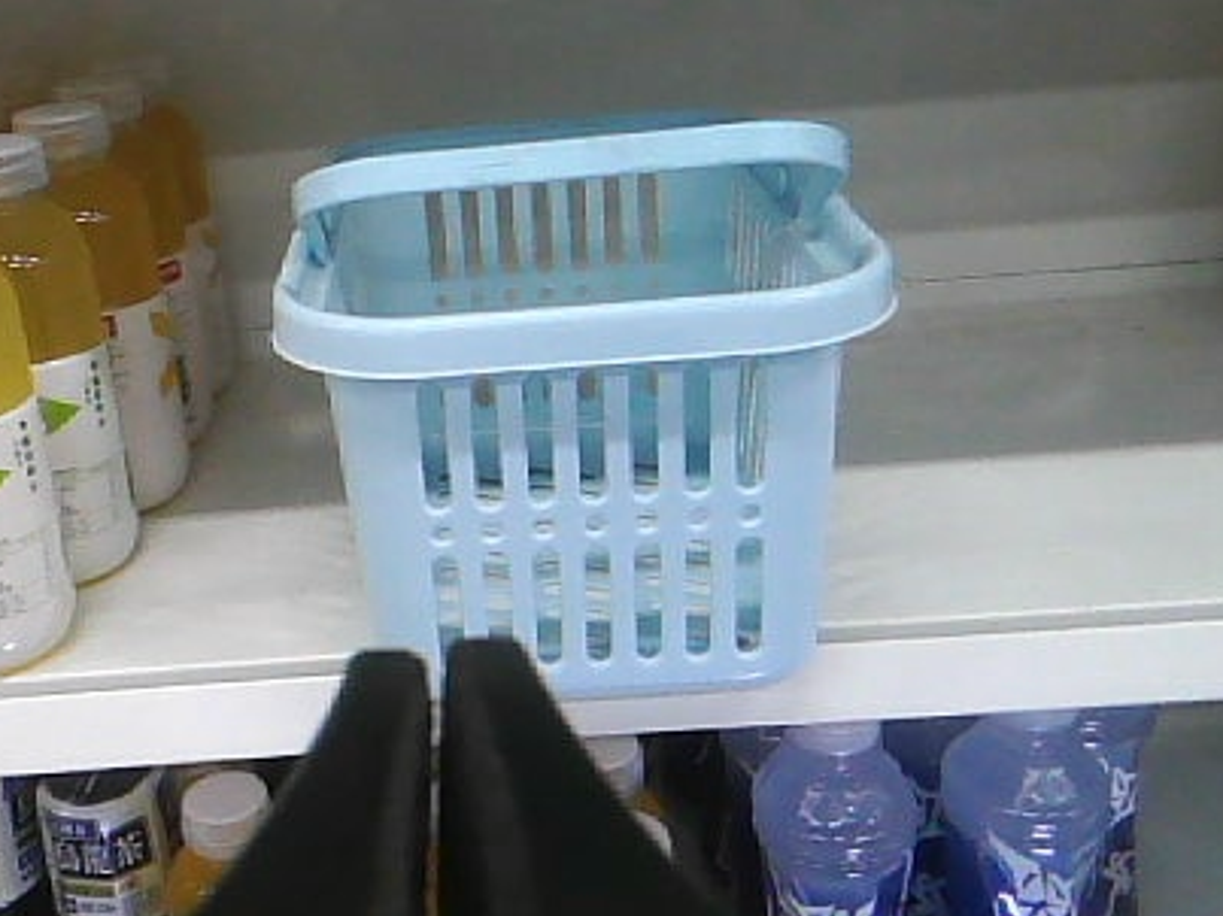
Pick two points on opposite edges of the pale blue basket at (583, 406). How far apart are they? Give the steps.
Actual span: about 15.8 cm
Edge pixels: (332, 406), (833, 406)
Apparent span = 833 - 332 = 501 px
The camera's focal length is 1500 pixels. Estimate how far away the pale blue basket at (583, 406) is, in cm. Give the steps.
Depth = focal length * actual span / apparent span = 1500 * 15.8 / 501 = 47.3 cm
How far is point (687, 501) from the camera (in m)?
0.481
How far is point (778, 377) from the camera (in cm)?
46.0
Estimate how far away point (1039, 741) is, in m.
0.665
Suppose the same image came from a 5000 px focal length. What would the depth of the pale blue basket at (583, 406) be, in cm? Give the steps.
Depth = focal length * actual span / apparent span = 5000 * 15.8 / 501 = 157.7 cm
